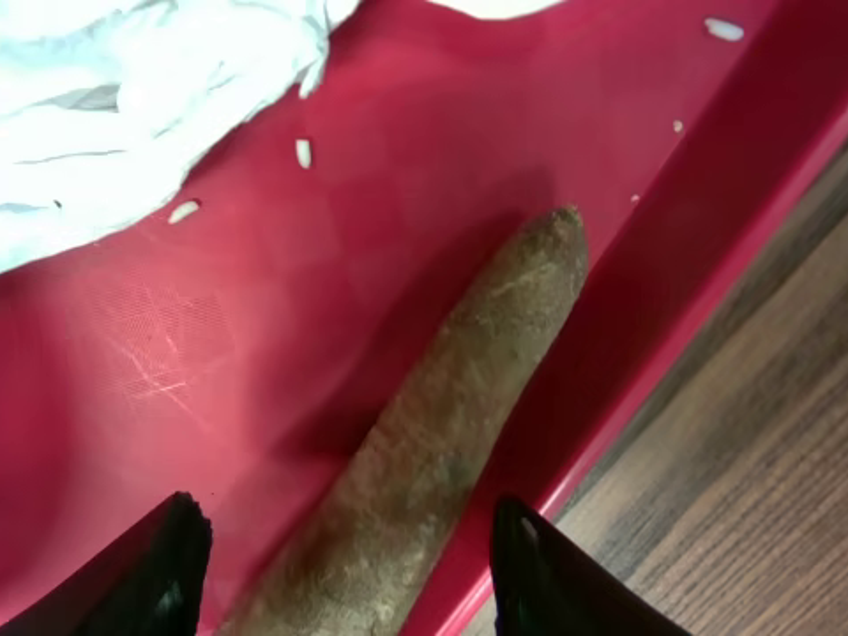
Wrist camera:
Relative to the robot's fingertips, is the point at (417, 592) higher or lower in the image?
In the image, the point at (417, 592) appears lower than the robot's fingertips.
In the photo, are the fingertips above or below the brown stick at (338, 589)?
In the photo, the fingertips are above the brown stick at (338, 589).
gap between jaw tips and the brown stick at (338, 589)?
1.2 cm from the fingertips.
